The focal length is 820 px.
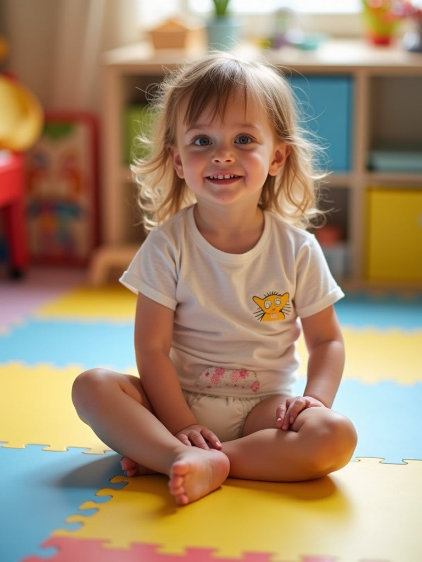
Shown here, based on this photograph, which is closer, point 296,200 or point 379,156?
point 296,200

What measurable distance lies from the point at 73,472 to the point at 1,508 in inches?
5.1

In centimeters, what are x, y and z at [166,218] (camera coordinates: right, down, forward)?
(-7, -10, 134)

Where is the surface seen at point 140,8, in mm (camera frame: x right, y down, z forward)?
(-211, -814, 2455)

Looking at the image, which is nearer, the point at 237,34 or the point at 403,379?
the point at 403,379

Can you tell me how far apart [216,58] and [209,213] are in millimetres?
226

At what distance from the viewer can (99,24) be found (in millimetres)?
2441

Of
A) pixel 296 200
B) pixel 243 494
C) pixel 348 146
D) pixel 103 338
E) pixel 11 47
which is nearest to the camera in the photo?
pixel 243 494

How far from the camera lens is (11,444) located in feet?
3.93

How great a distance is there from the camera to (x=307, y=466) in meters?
1.04

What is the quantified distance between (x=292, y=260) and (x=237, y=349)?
152 millimetres

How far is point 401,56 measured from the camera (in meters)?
2.16

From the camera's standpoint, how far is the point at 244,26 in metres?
2.59

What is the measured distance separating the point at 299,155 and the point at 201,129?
0.62ft

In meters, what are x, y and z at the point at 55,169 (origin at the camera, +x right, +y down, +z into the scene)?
(-0.47, -0.34, 2.47)

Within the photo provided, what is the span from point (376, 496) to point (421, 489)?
7 centimetres

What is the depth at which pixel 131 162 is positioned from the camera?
2.24 m

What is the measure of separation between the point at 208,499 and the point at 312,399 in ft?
0.65

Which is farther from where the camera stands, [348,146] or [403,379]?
[348,146]

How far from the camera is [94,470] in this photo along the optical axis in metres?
1.12

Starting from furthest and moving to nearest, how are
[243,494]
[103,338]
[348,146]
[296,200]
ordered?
[348,146] → [103,338] → [296,200] → [243,494]

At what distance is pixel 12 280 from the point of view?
7.52 ft

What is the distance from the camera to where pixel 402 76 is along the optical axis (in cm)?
240
